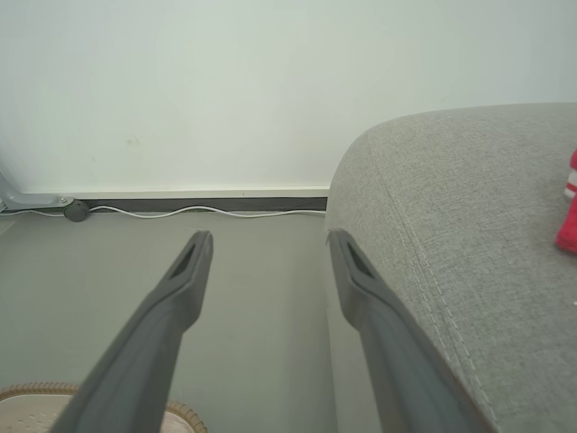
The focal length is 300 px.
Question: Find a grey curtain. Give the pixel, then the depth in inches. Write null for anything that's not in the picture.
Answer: null

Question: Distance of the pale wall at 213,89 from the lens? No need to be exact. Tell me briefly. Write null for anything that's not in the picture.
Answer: About 23 in from the camera.

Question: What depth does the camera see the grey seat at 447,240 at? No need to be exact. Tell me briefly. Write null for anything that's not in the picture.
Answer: About 7 in.

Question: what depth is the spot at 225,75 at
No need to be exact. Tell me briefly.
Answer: That's 22 in.

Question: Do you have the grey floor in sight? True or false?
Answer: True

